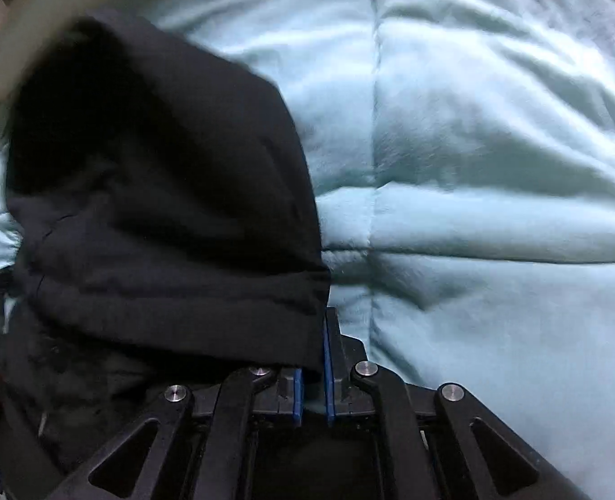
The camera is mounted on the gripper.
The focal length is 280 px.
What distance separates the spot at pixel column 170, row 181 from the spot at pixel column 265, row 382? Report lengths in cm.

8.2

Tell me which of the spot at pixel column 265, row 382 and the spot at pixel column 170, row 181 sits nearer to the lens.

spot at pixel column 265, row 382

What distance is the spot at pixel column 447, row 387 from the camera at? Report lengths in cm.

6.3

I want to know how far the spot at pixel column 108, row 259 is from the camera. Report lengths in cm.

9.2

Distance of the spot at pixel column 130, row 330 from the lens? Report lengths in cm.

8.2

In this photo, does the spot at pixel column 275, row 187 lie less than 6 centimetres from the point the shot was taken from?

nope

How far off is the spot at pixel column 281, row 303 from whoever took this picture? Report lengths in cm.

9.4

